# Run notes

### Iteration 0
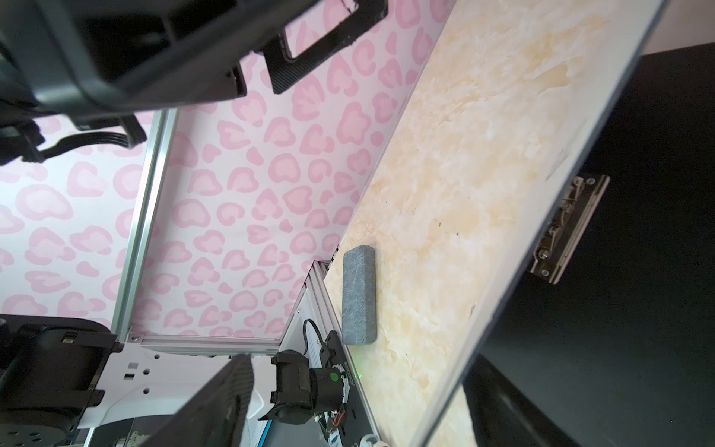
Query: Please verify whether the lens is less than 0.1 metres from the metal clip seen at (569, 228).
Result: no
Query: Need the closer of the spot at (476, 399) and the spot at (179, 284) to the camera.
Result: the spot at (476, 399)
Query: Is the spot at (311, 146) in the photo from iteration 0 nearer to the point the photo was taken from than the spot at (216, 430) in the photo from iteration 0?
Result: no

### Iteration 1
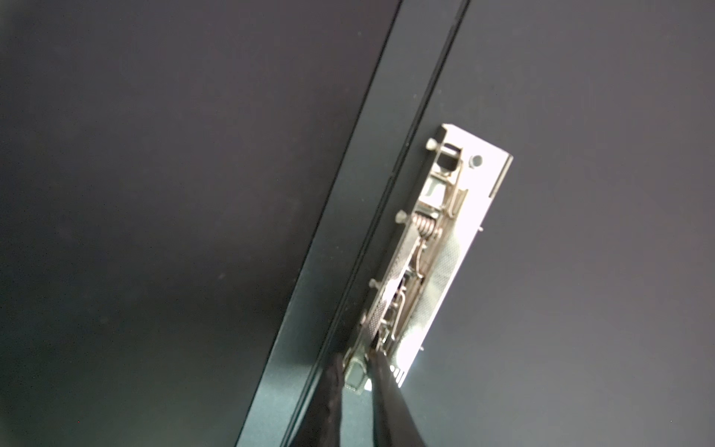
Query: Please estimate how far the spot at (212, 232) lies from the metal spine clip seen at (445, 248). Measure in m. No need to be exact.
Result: 0.08 metres
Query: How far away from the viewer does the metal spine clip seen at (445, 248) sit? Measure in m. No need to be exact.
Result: 0.09 metres

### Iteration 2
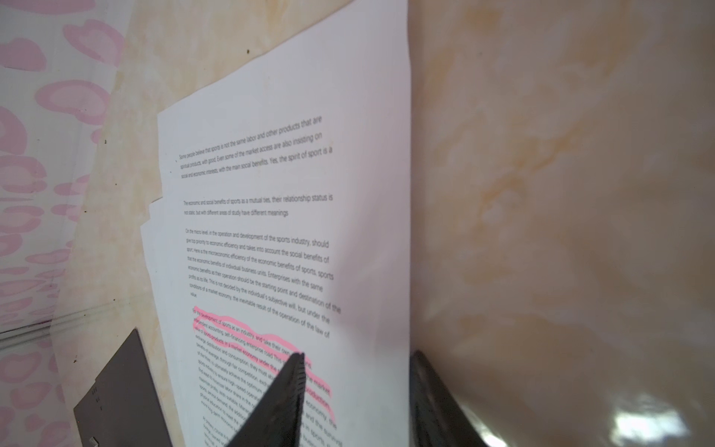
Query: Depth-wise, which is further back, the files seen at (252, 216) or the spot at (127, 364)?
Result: the spot at (127, 364)

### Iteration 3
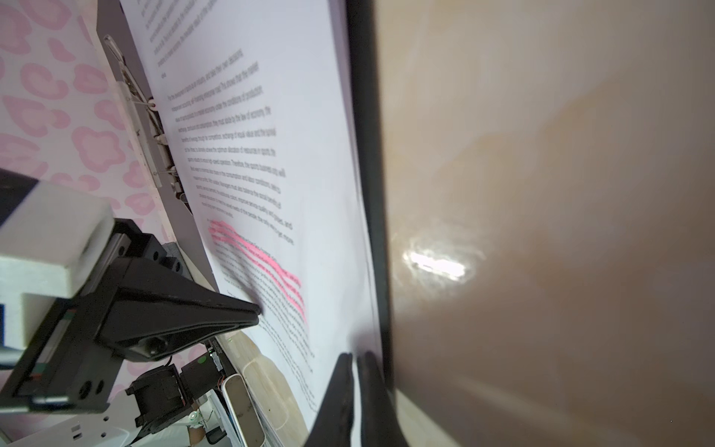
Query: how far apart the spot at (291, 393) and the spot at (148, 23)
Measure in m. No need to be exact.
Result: 0.26 metres
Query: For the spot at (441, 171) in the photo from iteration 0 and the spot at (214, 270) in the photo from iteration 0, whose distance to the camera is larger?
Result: the spot at (214, 270) in the photo from iteration 0
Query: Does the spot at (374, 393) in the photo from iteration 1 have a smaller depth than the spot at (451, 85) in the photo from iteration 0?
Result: yes
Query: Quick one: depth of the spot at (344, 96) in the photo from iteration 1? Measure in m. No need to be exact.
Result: 0.08 metres
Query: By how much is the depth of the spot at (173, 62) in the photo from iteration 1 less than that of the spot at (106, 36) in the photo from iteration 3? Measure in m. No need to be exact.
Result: 0.21 metres
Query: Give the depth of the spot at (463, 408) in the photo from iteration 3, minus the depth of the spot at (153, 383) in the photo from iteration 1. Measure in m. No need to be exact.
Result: -0.02 metres
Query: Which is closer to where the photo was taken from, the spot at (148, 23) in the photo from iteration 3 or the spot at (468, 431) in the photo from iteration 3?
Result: the spot at (468, 431) in the photo from iteration 3
